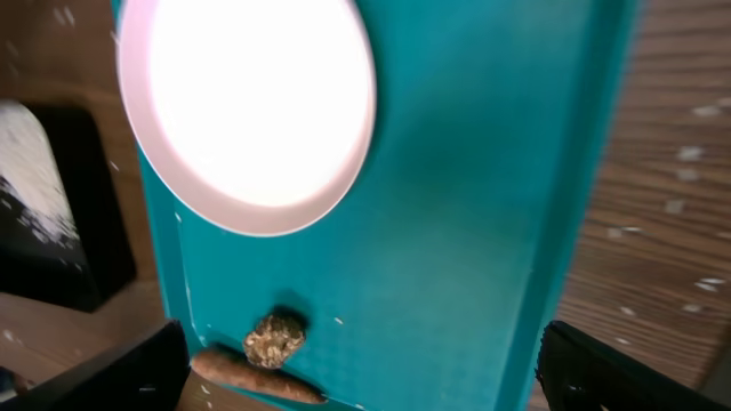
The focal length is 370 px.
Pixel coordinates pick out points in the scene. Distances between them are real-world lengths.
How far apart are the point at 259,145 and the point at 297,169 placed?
0.03 metres

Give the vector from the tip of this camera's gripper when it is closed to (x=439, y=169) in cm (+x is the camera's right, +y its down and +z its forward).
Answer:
(4.6, -5.5, 12.5)

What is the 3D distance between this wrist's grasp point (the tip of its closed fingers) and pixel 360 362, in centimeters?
21.7

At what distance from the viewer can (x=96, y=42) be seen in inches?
11.12

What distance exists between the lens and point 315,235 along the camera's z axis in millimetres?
266

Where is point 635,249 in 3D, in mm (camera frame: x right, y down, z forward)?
(148, 25, 199)

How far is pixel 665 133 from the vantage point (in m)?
0.18

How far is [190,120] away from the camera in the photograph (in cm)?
26.6

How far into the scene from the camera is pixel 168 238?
311 mm

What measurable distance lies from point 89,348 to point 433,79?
0.49 metres

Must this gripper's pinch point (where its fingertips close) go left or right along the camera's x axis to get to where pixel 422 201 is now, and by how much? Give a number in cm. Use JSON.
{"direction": "right", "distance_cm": 3.7}

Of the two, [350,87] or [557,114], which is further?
[350,87]

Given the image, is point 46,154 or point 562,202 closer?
point 562,202

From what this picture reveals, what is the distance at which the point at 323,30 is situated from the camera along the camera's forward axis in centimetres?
21.2

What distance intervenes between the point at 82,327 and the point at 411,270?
41.2 centimetres

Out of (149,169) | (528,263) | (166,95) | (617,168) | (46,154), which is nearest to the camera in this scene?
(617,168)

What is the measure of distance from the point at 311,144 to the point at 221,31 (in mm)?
92

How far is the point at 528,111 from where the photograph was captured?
19.3 centimetres

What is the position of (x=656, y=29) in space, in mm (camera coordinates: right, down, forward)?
(134, -80, 167)

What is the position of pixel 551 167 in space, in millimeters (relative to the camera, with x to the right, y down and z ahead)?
(101, -20, 197)

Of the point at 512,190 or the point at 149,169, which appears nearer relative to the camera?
the point at 512,190

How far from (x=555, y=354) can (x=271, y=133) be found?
209 millimetres

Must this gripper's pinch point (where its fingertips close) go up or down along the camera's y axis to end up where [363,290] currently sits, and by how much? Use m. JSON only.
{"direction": "down", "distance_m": 0.028}

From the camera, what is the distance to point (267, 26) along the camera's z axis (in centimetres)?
22.3

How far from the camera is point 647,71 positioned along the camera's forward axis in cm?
17.3

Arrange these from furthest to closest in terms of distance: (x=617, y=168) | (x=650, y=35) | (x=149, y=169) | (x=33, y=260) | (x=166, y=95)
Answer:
(x=33, y=260)
(x=149, y=169)
(x=166, y=95)
(x=617, y=168)
(x=650, y=35)

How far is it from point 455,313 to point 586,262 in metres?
0.09
